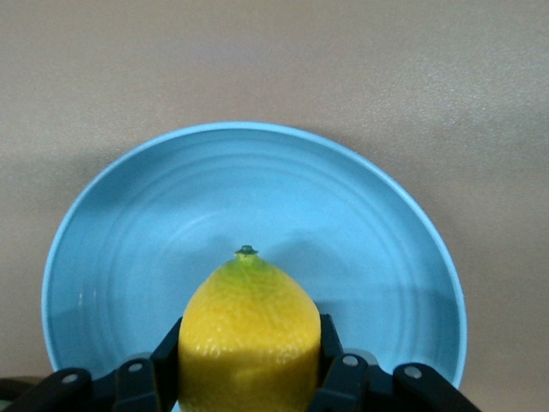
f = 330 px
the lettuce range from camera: no lettuce in this image
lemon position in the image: (249, 339)
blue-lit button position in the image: not found
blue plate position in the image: (138, 232)
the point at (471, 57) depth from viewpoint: 14.6 cm
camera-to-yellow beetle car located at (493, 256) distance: can't see any yellow beetle car
